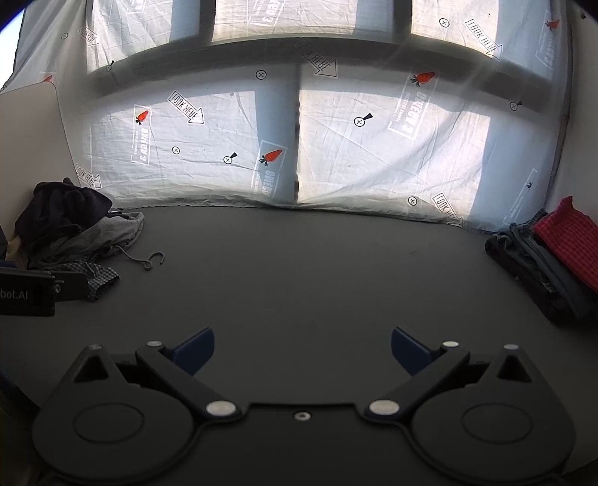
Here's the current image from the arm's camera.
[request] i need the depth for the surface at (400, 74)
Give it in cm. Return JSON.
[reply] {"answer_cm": 58.4}
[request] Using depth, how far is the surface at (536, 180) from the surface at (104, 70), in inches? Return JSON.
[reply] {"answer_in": 59.3}
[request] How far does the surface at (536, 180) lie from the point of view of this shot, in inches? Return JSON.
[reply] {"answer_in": 25.3}
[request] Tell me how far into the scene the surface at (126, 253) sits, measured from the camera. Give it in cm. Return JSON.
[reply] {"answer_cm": 63.3}
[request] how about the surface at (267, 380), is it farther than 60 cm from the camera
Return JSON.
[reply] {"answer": false}
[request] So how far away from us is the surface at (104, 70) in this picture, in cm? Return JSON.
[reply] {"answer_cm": 60.6}
